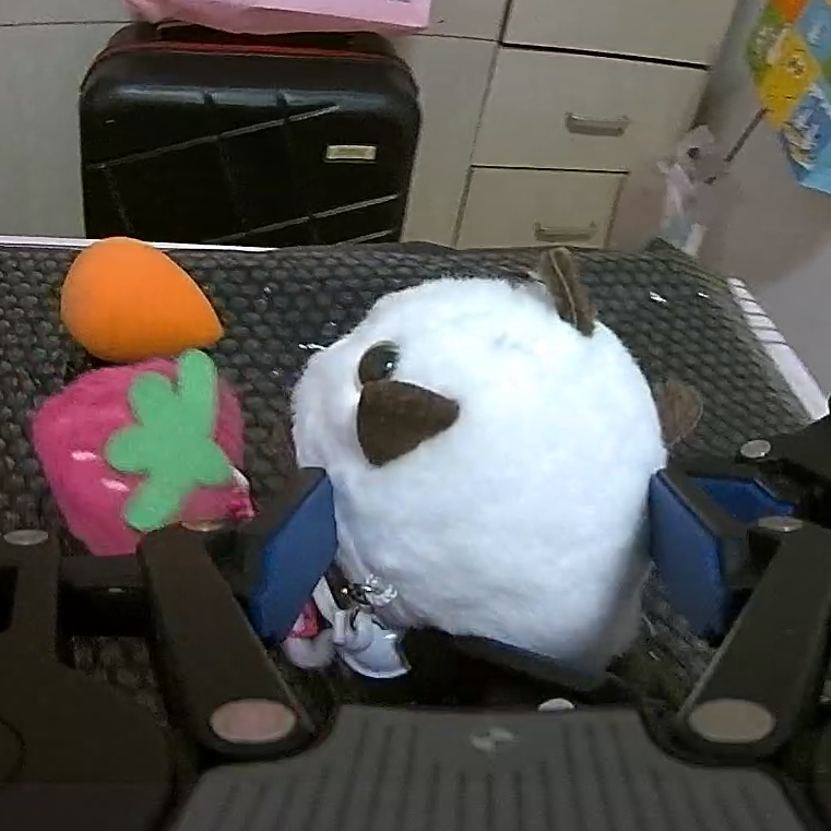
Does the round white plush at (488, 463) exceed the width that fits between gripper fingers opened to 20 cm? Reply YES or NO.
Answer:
NO
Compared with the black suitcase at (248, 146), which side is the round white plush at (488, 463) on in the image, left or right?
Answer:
right
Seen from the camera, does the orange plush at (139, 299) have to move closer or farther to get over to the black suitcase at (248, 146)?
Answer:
farther
